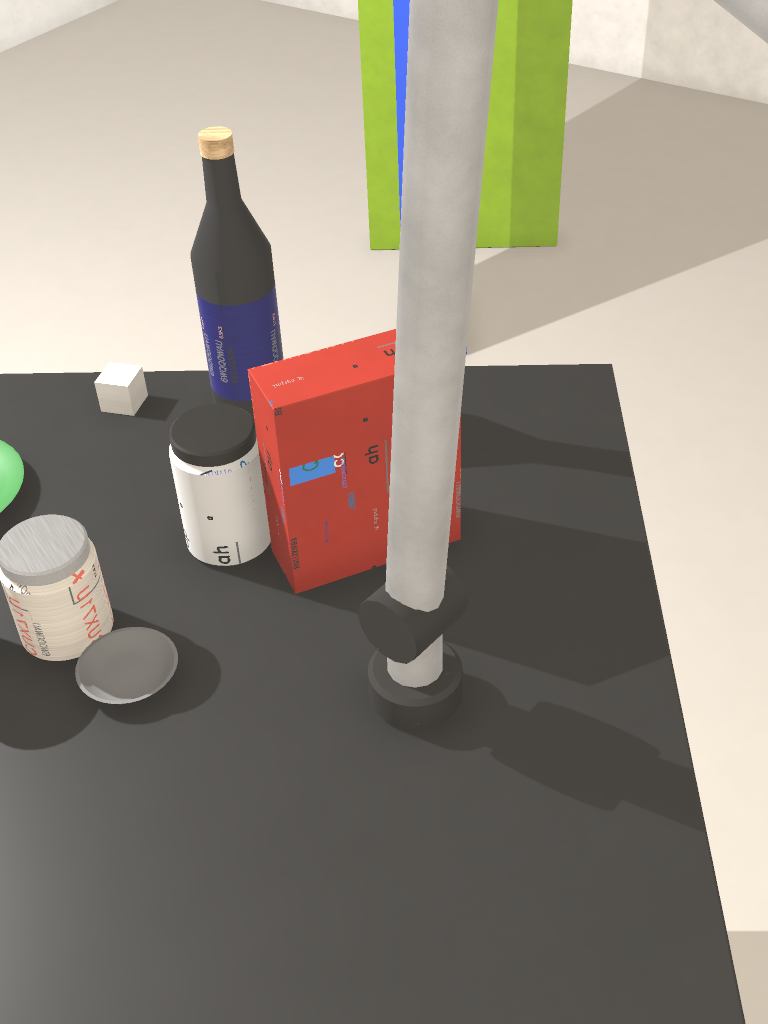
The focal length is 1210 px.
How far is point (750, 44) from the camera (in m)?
3.798
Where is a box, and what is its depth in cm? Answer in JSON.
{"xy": [330, 458], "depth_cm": 97.8}
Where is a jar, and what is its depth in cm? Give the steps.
Position in the image: (219, 484)
Opposite edges: (207, 404), (229, 565)
Span in the image = √((229 − 207)² + (565 − 404)²) = 162 px
Physical span ≈ 14.3 cm
Depth = focal length × physical span ÷ span in the image = 1210 × 14.3 ÷ 162 = 106.8 cm
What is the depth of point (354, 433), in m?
0.972
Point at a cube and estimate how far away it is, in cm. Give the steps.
Position in the image: (121, 388)
Opposite edges: (95, 385), (146, 392)
Span in the image = √((146 − 95)² + (392 − 385)²) = 51 px
Physical span ≈ 5.4 cm
Depth = focal length × physical span ÷ span in the image = 1210 × 5.4 ÷ 51 = 128.1 cm
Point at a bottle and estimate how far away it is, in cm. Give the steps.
Position in the image: (232, 278)
Opposite edges: (194, 278), (272, 267)
Span in the image = √((272 − 194)² + (278 − 267)²) = 79 px
Physical span ≈ 7.3 cm
Depth = focal length × physical span ÷ span in the image = 1210 × 7.3 ÷ 79 = 111.8 cm
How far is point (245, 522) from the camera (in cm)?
105.4
